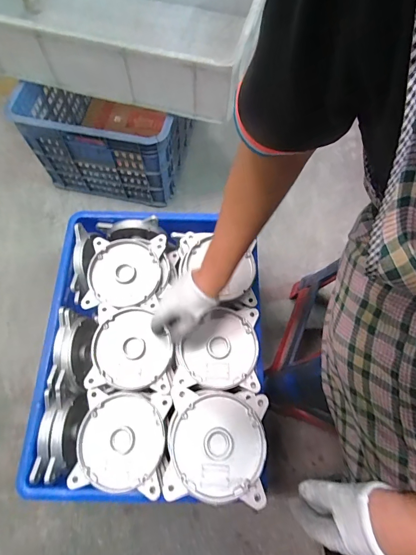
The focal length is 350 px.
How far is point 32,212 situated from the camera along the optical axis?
1.141m

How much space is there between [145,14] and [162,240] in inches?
31.89

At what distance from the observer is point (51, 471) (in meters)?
0.621

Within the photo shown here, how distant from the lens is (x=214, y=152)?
1.240m

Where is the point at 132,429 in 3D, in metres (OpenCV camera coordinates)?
(-0.129, 0.249, 0.607)

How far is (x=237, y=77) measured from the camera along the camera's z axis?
2.365 feet

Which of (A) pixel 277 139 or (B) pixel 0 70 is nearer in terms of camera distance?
(A) pixel 277 139

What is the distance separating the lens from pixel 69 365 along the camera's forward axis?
25.51 inches

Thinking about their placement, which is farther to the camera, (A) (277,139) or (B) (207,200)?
(B) (207,200)

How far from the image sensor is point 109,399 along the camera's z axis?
0.623 meters

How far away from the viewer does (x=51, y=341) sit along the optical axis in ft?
2.262

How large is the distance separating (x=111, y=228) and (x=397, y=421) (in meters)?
0.650

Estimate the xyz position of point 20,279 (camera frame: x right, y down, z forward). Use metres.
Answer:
(-0.570, -0.006, 1.046)

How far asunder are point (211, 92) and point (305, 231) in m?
0.596

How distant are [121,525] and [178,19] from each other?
1.407 metres

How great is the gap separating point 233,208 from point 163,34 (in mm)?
918

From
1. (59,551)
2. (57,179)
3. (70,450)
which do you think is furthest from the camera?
(57,179)

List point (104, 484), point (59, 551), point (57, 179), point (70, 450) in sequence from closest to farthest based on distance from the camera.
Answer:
point (104, 484) → point (70, 450) → point (59, 551) → point (57, 179)

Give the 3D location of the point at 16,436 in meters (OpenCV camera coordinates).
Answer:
(-0.482, 0.387, 0.902)

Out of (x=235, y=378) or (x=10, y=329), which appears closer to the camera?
(x=235, y=378)

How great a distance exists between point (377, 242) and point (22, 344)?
1.010m

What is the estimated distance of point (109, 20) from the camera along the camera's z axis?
1.032 meters

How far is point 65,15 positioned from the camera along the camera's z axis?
1.022 meters
